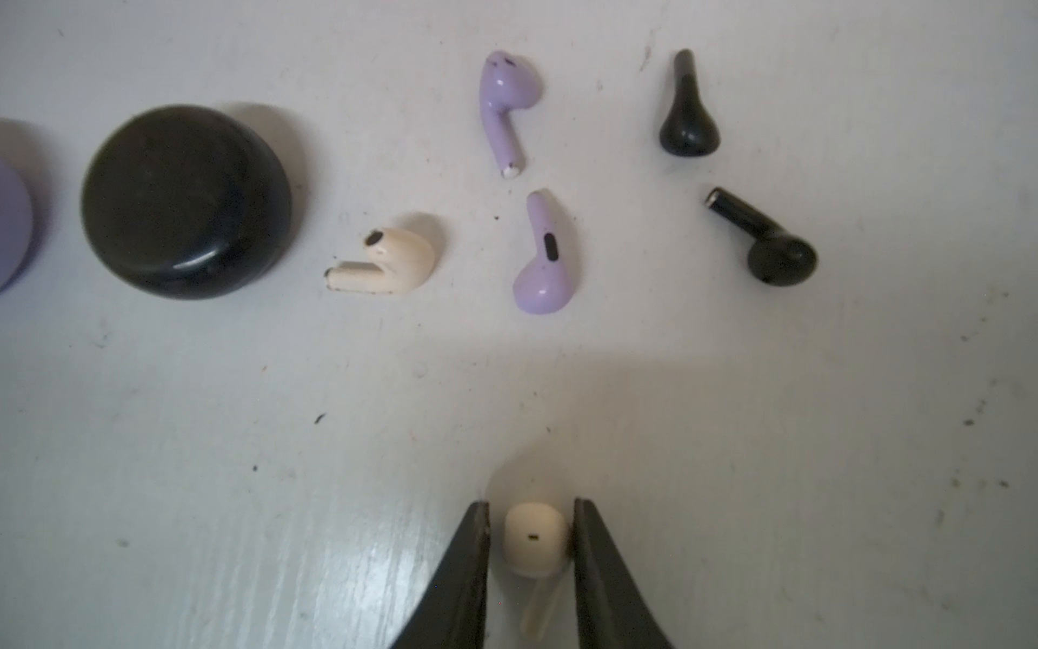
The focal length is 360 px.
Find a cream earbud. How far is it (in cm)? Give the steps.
Position in the image: (401, 255)
Edges: (380, 229), (380, 293)
Size in pixels = 293 - 229 = 64 px
True size: about 1.8 cm
Distance = focal length * true size / size in pixels = 360 * 1.8 / 64 = 10.1 cm
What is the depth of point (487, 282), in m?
0.106
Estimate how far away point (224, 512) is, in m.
0.099
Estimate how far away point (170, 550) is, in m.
0.098
